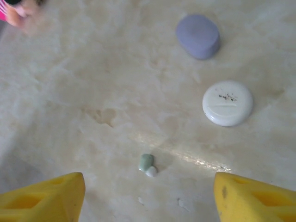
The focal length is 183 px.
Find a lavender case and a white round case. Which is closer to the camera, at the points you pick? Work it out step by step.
Lavender case: pixel (198, 36), depth: about 21.1 cm
White round case: pixel (227, 103), depth: about 18.3 cm
Comparison: 18.3 < 21.1
Closer: white round case
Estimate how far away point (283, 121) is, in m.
0.18
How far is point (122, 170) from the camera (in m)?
0.24
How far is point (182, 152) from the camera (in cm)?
21.2
